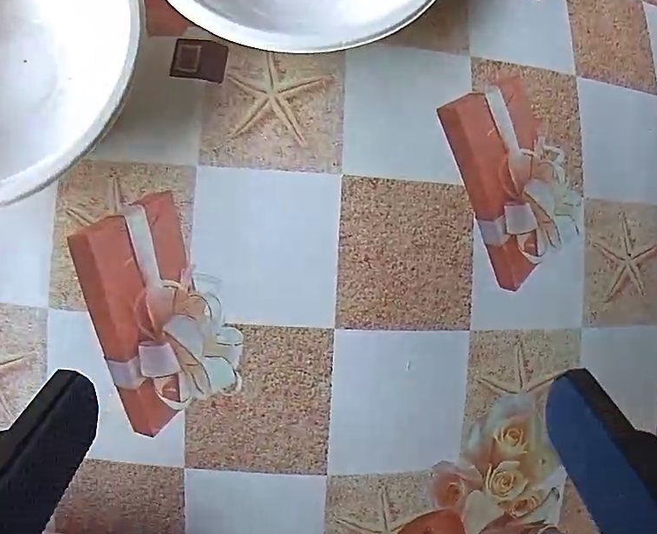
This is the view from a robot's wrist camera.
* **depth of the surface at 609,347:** 25.4 cm
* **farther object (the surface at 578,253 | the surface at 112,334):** the surface at 578,253
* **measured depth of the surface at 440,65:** 24.4 cm
